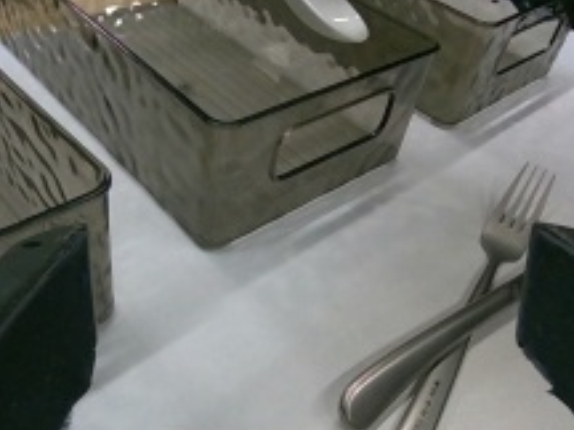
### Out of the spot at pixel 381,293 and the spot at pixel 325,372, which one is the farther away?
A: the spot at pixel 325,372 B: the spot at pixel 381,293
B: the spot at pixel 381,293

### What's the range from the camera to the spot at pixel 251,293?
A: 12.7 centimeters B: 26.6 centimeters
B: 26.6 centimeters

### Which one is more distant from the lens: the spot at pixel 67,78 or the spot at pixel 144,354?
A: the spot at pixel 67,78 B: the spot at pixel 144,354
A: the spot at pixel 67,78

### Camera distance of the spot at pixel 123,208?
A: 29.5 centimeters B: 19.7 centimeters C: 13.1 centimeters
A: 29.5 centimeters

